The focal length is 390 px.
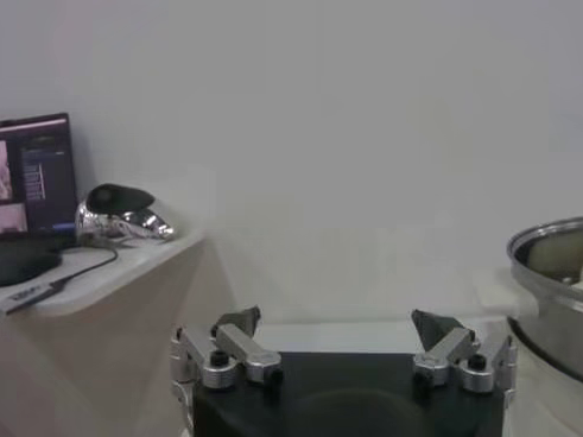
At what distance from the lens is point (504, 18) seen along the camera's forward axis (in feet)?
1.964

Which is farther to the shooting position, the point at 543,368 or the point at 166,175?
the point at 166,175

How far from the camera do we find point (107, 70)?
2.563ft

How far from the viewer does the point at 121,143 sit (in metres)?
0.799

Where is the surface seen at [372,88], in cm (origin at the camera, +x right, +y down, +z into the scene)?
(14.1, -22.4, 66.7)

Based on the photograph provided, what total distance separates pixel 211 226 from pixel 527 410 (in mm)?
598

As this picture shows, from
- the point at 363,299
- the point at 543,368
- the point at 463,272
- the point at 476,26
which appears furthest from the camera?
the point at 363,299

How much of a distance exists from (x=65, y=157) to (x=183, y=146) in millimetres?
239

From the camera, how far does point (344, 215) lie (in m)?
0.716

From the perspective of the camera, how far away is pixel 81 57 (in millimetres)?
790

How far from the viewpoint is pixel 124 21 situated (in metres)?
0.756

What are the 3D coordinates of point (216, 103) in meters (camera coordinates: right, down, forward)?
(-0.137, -0.212, 0.739)

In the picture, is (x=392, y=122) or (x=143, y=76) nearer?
(x=392, y=122)

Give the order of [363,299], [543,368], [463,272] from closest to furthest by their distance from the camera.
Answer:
1. [543,368]
2. [463,272]
3. [363,299]

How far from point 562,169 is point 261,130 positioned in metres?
0.524

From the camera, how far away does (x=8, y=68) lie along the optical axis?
0.833 m

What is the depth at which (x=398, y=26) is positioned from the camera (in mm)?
639

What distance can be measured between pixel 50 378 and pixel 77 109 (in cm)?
61.9

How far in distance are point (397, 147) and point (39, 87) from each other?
721 mm

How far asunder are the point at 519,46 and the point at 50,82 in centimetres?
87.6

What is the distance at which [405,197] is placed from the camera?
68.4cm

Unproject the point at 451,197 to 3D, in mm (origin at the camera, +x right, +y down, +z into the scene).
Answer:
(282, -36, 665)
